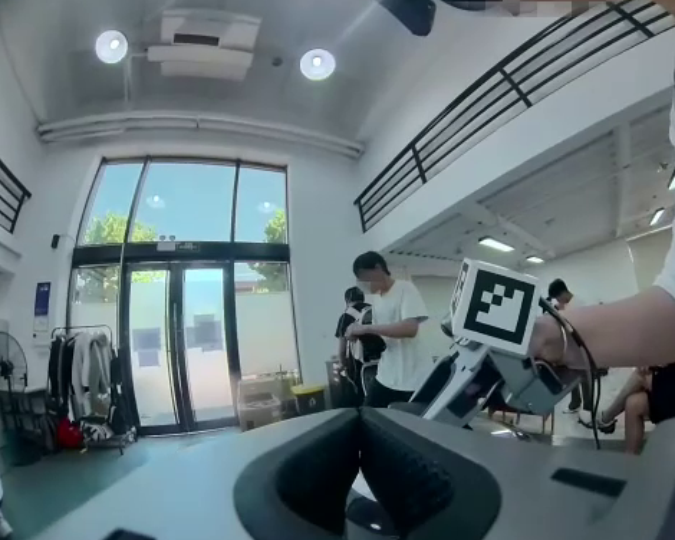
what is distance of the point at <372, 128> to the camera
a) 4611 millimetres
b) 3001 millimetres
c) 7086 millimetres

a)

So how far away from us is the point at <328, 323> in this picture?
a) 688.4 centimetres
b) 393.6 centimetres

b)

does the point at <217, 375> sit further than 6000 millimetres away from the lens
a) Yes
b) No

b)

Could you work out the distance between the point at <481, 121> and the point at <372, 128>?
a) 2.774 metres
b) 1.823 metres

a)

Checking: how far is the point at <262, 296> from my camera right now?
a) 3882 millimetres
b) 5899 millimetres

a)

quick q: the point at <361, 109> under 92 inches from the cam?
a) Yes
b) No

b)

